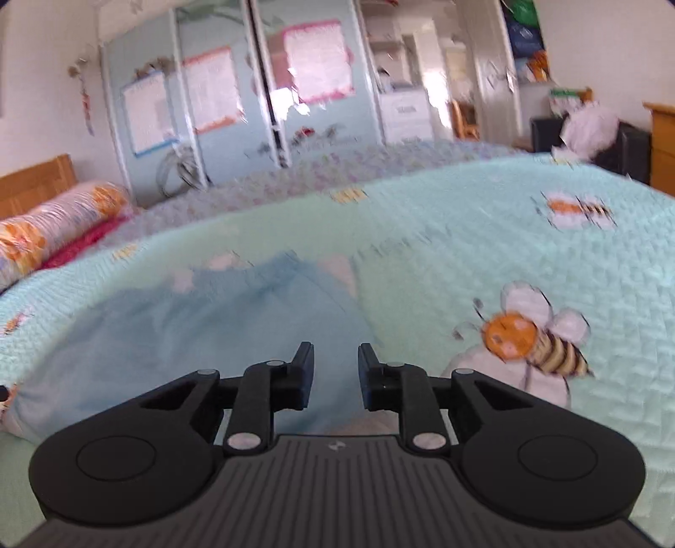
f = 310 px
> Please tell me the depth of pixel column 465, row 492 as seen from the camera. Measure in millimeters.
43 millimeters
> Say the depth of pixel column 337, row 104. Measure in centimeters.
200.5 centimeters
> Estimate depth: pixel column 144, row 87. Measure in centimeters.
175.2 centimeters
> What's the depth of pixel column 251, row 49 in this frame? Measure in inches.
70.6 inches
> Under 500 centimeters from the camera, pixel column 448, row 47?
yes
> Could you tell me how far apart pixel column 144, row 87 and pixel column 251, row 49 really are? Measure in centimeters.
88.0 centimeters
